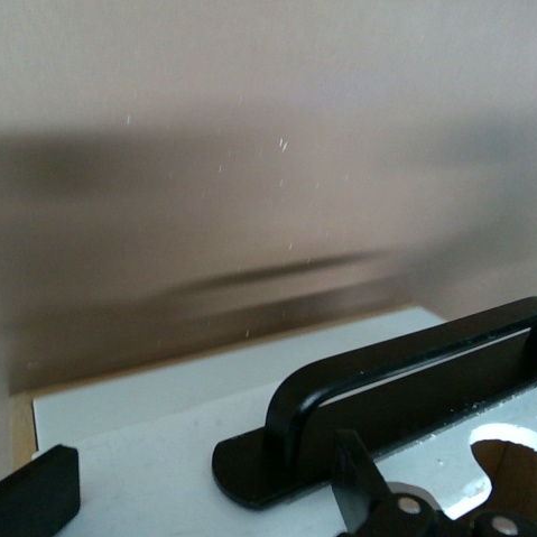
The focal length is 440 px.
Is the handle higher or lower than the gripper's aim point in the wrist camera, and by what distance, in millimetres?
up by 23 millimeters

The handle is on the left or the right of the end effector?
right

